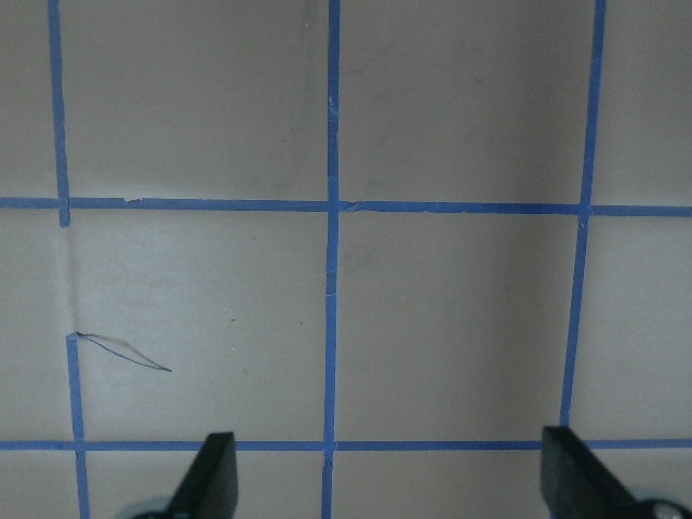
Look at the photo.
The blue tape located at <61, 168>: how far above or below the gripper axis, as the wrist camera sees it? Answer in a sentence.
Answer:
In tool coordinates, the vertical delta from the gripper's pointing axis to the blue tape located at <61, 168> is 10.7 centimeters up.
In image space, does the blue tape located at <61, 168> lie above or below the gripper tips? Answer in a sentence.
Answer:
The blue tape located at <61, 168> appears above the gripper tips in the photo.
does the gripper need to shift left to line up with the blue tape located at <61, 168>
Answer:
yes
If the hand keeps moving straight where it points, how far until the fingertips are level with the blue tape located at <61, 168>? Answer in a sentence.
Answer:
For the fingertips to be even with the blue tape located at <61, 168>, the arm must advance 30.4 centimeters.
